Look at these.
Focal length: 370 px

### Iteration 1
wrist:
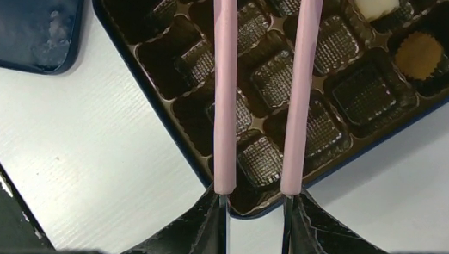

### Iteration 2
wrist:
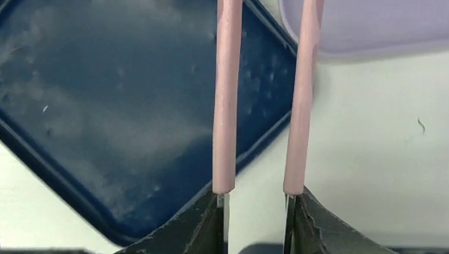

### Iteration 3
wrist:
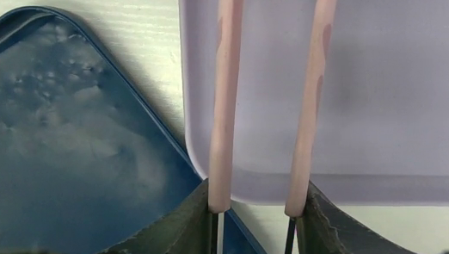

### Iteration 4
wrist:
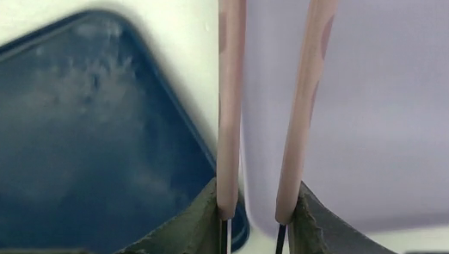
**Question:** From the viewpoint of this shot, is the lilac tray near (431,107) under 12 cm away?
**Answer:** no

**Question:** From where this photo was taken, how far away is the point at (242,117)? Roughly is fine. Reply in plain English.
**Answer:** About 23 cm.

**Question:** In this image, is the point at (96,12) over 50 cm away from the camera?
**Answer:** no

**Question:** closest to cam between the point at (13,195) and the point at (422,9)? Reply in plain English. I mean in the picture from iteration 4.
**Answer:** The point at (422,9) is closest.

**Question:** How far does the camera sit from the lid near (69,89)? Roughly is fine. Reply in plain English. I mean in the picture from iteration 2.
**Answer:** Its depth is about 26 cm.

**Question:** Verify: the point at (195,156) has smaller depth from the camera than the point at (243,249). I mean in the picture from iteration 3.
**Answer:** yes

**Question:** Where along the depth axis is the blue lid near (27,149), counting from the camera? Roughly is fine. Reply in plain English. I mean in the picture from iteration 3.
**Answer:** Somewhere near 19 cm.

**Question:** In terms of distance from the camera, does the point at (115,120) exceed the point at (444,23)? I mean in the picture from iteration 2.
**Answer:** yes

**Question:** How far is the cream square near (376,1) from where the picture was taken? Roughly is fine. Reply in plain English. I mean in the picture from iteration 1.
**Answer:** Roughly 23 cm from the viewpoint.

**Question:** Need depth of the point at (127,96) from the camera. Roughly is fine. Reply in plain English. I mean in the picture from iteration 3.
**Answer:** Roughly 18 cm from the viewpoint.

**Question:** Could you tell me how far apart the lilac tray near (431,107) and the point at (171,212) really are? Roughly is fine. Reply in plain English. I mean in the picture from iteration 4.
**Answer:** Just about 19 cm.

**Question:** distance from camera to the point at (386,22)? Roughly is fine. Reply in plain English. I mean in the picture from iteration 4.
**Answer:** Maybe 20 cm.

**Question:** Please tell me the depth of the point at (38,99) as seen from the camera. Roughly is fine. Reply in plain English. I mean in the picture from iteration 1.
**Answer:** I'd say 34 cm.

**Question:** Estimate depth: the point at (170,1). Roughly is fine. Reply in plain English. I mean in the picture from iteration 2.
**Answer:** 24 cm or so.

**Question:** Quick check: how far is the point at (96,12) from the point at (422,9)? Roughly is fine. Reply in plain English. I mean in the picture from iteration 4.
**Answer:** I'd say 18 cm.

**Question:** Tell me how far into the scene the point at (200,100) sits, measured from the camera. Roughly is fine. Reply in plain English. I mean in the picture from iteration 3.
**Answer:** Estimated at 17 cm.

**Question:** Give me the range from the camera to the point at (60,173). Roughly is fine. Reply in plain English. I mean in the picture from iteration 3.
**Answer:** I'd say 19 cm.

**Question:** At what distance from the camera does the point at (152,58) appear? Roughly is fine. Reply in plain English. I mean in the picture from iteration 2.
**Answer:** Approximately 25 cm.

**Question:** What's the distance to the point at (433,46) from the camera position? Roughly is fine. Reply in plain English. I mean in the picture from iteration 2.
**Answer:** It's 22 cm away.

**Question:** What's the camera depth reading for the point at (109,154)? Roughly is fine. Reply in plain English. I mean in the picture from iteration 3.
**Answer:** 19 cm, roughly.

